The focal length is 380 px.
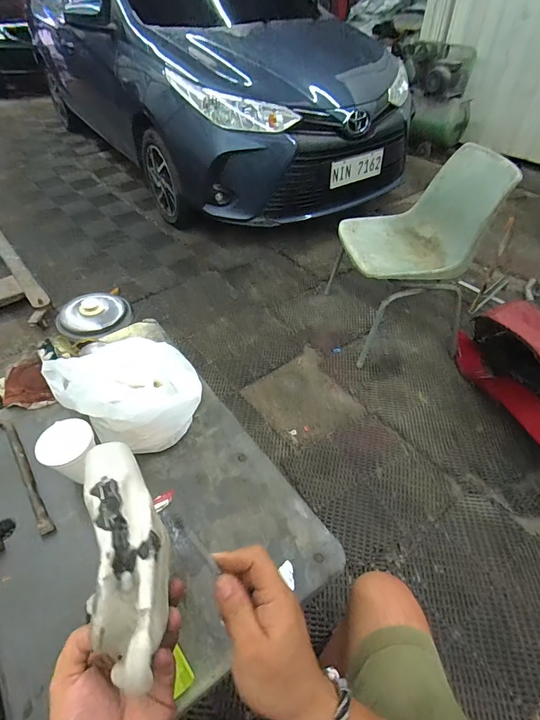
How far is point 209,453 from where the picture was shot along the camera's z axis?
64.8 centimetres

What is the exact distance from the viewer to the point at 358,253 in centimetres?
148.2

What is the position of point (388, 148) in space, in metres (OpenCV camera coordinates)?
(0.708, -1.260, 2.280)

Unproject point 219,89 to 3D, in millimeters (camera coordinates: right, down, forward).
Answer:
(-273, -1456, 2060)

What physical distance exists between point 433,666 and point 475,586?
2.248ft

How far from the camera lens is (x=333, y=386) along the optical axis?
1.593 m

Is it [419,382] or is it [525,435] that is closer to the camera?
[525,435]

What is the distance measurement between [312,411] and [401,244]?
2.630 feet

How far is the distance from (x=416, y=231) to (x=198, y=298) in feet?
3.457

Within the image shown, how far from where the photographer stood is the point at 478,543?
3.819 feet

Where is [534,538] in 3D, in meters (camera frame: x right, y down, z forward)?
(0.815, 0.550, 1.177)

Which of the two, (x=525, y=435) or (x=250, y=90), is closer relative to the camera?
(x=525, y=435)

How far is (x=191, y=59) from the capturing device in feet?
6.802

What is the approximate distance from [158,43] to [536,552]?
291.8 centimetres

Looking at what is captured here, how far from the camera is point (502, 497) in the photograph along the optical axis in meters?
1.287

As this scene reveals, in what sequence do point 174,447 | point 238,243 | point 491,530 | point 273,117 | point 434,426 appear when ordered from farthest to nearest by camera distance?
point 238,243, point 273,117, point 434,426, point 491,530, point 174,447

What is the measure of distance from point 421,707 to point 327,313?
1.555 meters

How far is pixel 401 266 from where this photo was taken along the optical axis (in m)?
1.461

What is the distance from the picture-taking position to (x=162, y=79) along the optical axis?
7.222ft

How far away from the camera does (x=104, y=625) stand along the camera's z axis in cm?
27.0

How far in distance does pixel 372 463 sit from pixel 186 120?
1990 millimetres

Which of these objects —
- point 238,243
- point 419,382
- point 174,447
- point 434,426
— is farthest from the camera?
point 238,243

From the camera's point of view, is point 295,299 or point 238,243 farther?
point 238,243
